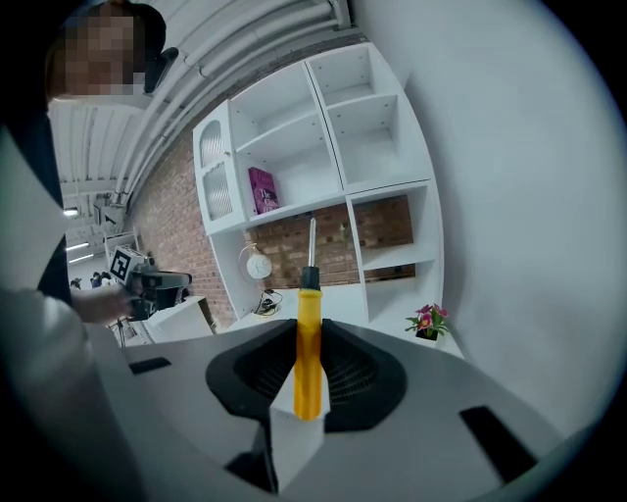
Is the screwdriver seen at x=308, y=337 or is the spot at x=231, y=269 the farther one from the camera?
the spot at x=231, y=269
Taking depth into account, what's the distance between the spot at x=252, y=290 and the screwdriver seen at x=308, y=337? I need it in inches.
36.9 inches
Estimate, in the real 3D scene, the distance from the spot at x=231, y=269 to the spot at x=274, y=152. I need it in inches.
27.0 inches
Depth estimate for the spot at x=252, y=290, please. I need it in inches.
36.2 inches
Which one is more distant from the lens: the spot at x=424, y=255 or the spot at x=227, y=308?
the spot at x=227, y=308
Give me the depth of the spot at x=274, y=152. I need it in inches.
25.7 inches
